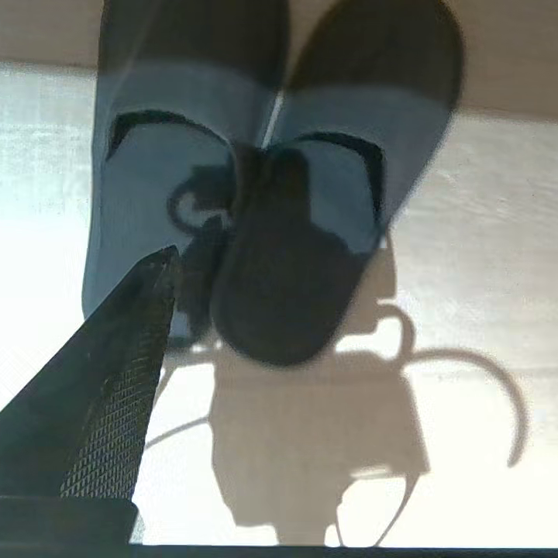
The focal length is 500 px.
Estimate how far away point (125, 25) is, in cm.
29.4
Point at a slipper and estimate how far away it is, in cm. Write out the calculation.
Position in the image: (371, 94)
Opposite edges: (271, 145), (400, 204)
Size in the image = √((400 - 271)² + (204 - 145)²) = 142 px
Real size ≈ 9.3 cm
Distance = focal length · real size / size in the image = 500 · 9.3 / 142 = 32.7 cm
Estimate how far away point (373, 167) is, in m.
0.322
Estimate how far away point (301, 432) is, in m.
0.331
